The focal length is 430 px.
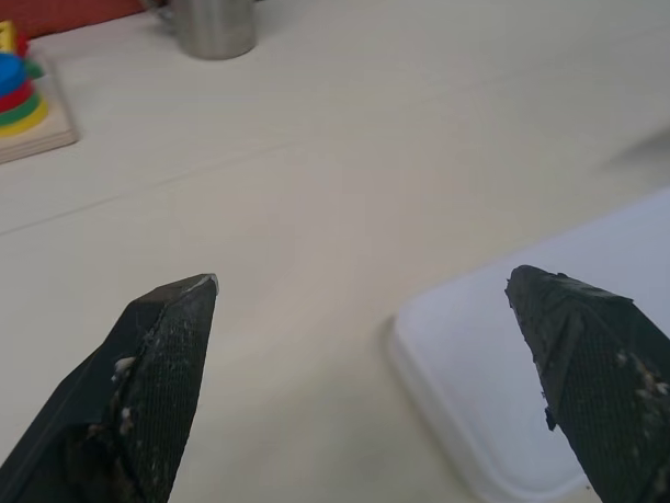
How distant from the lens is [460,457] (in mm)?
169

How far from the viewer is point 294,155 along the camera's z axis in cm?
28.1

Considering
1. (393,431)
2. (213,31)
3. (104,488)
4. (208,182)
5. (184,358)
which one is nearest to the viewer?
(104,488)

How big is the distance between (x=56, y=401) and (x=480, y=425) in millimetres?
160

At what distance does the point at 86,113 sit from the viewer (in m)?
0.309

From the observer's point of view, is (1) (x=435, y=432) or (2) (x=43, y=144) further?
(2) (x=43, y=144)

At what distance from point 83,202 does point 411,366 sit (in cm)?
20.8

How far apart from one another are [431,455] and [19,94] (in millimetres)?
322

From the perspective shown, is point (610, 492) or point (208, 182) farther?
point (208, 182)

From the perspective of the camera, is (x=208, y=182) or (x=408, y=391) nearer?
(x=408, y=391)

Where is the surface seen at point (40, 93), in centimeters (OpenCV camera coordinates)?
(-21.4, -11.5, 30.6)

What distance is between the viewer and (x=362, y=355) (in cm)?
19.3

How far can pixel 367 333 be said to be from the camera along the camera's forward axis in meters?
0.199

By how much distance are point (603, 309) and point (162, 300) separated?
0.076 m

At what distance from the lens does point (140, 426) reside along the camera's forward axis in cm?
6.3

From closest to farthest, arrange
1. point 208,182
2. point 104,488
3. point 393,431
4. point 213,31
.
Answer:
point 104,488 → point 393,431 → point 208,182 → point 213,31

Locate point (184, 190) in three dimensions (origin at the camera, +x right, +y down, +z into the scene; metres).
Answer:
(-0.091, -0.037, 0.259)

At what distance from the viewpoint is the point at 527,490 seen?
0.160 m

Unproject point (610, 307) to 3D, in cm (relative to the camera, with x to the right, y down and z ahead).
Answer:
(4.7, 1.0, 7.4)

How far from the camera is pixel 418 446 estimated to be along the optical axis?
0.171 m

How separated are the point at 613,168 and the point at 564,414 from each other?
0.847ft

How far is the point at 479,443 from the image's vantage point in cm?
17.2

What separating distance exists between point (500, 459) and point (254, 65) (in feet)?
1.111
